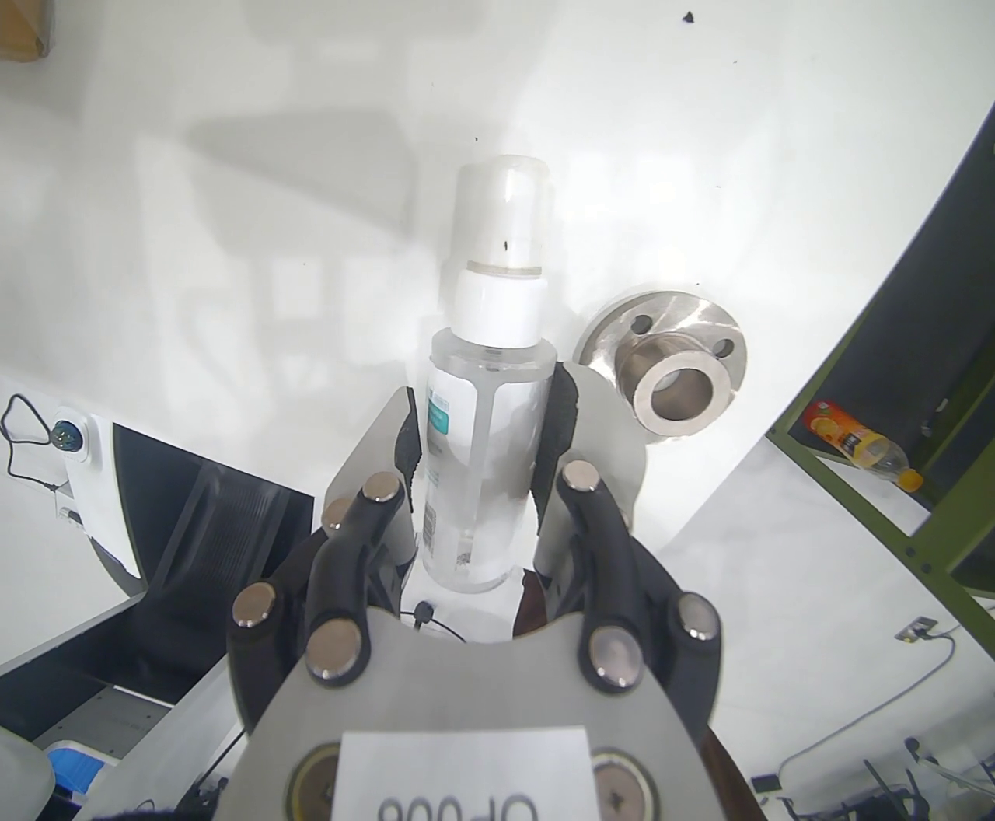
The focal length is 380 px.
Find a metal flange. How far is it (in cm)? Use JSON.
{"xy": [672, 351], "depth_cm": 11.5}
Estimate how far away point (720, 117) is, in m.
0.100
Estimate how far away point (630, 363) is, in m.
0.123
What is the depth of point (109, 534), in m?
0.599
